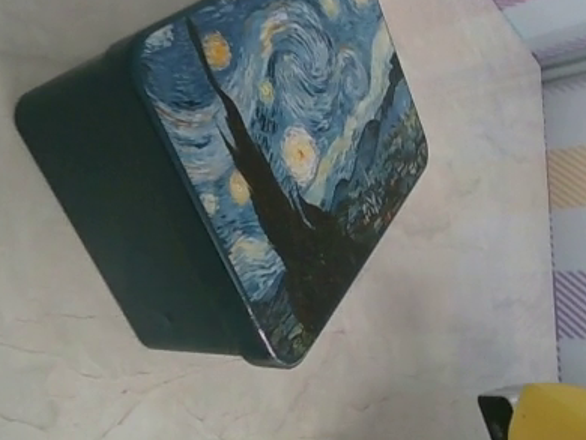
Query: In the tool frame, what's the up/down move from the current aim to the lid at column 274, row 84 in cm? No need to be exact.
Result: 1 cm up
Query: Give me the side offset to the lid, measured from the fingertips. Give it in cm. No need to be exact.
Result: 2 cm to the right
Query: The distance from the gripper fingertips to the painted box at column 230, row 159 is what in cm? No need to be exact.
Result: 12 cm
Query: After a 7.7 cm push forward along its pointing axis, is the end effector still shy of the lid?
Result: Yes
